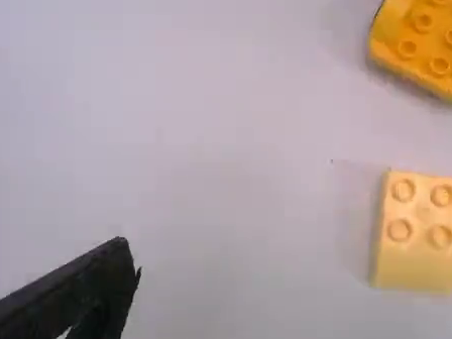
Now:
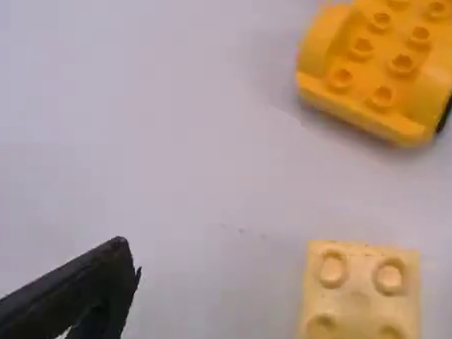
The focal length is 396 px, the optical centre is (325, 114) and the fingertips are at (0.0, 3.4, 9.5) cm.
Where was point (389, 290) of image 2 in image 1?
[442, 203]
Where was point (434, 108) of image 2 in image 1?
out of view
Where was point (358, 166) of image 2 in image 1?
[415, 114]
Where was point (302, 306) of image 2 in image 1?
[384, 213]
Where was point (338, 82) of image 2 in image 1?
[406, 52]
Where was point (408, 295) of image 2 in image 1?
out of view
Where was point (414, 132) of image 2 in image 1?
out of view
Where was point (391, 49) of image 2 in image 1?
[447, 24]
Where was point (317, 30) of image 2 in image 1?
[391, 10]
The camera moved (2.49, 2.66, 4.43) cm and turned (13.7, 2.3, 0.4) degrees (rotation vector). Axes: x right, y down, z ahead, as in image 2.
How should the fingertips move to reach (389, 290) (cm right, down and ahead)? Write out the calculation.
Match in image 1: (442, 203)
Lens distortion: small
Without the rotation = (442, 203) rotated by (-13.7, -2.3, -0.4) degrees = (435, 308)
Parallax in x = 435 - 389 = 46 px
Pixels from centre = 435 - 325 = 110 px
Depth = (focal length * move right - pixels from centre * move ahead) / parallax = (396 * 2.49 - 110 * 4.43) / 46 = (986.04 - 487.3) / 46 = 498.74 / 46 = 10.8 cm
Right of the camera = (x - centre x) * depth / focal length = (389 - 325) * 10.8 / 396 = 1.7 cm
Down from the camera = (y - centre y) * depth / focal length = (290 - 114) * 10.8 / 396 = 4.8 cm
From the fingertips = (right, down, depth) - fingertips = (1.7, 4.8, 10.8) - (0.0, 3.4, 9.5) = (1.7, 1.4, 1.3) cm
If I closed now, would that point be between the fingertips? no
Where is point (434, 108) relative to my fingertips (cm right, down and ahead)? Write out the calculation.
Match in image 1: out of view, so can't triangulate
Depth by eye: about 12.9 cm
Right of the camera = (x - centre x) * depth / focal length = (434 - 325) * 12.9 / 396 = 3.6 cm
Down from the camera = (y - centre y) * depth / focal length = (108 - 114) * 12.9 / 396 = -0.2 cm
From the fingertips = (right, down, depth) - fingertips = (3.6, -0.2, 12.9) - (0.0, 3.4, 9.5) = (3.6, -3.6, 3.4) cm
If I closed now, would that point be between the fingertips? no
